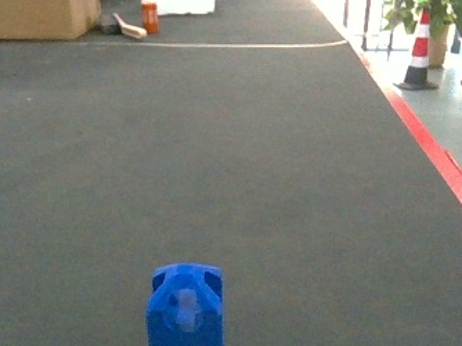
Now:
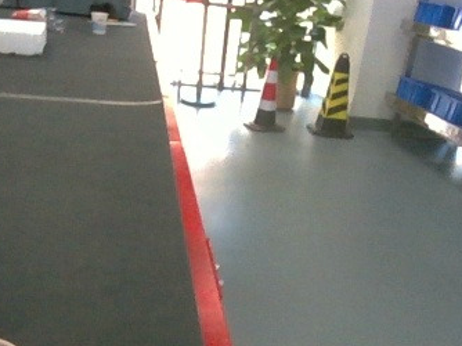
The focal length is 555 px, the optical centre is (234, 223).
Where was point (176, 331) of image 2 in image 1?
[438, 223]
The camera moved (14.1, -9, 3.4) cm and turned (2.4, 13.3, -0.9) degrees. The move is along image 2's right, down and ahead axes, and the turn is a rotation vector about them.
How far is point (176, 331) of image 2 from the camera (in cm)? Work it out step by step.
Same point in image 1: (438, 223)
Lens distortion: small
Corrected for the turn = (438, 223) rotated by (-2.4, -13.3, 0.9) degrees = (301, 248)
Parallax in x = 301 − 176 = 125 px
Pixels from centre = 301 − 234 = 67 px
Depth = (focal length × move right − pixels from centre × move ahead) ÷ parallax = (555 × 14.1 − 67 × 3.4) ÷ 125 = (7825.5 − 227.8) ÷ 125 = 7597.7 ÷ 125 = 60.8 cm
